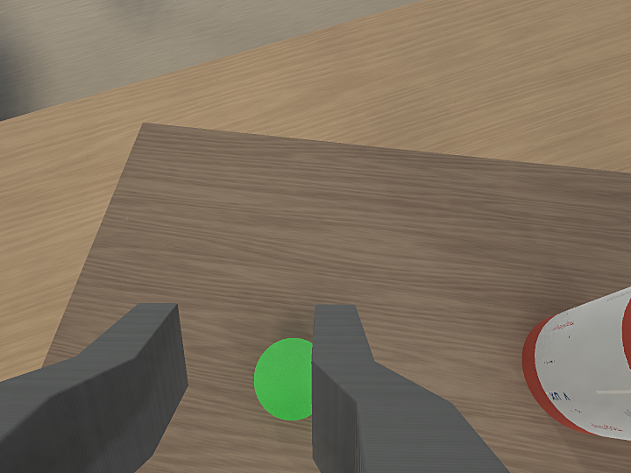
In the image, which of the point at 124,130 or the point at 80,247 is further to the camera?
the point at 124,130

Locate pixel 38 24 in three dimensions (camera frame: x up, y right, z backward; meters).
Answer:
(0.266, -0.348, -0.476)

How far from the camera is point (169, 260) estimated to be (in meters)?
0.243

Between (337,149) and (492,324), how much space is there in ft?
0.495

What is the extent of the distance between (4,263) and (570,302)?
1.159 feet

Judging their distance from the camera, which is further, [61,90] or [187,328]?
[61,90]

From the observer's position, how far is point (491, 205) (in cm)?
24.8

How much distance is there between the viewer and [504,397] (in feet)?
0.667

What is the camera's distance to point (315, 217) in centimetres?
25.0

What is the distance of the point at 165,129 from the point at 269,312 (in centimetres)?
16.2

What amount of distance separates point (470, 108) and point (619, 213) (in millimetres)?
119

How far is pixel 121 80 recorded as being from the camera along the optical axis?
581 millimetres

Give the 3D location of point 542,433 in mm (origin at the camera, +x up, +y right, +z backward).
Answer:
(-102, 117, -196)

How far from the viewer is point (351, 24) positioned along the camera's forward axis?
31.9 centimetres

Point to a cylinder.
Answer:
[286, 379]

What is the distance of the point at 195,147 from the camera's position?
277mm

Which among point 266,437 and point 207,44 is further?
point 207,44

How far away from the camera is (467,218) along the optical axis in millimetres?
245
